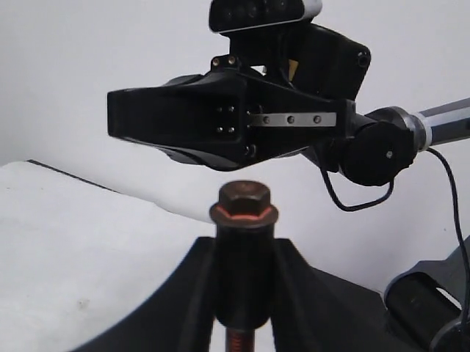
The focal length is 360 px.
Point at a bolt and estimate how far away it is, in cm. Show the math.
Pixel: (240, 197)
Opposite edges: (219, 198), (270, 198)
Apparent size = 270 - 219 = 51 px
Real size ~ 1.5 cm
Distance from the camera = focal length * real size / apparent size = 360 * 1.5 / 51 = 10.6 cm
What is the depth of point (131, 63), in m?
0.665
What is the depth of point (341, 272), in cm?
73.5
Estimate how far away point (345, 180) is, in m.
0.688
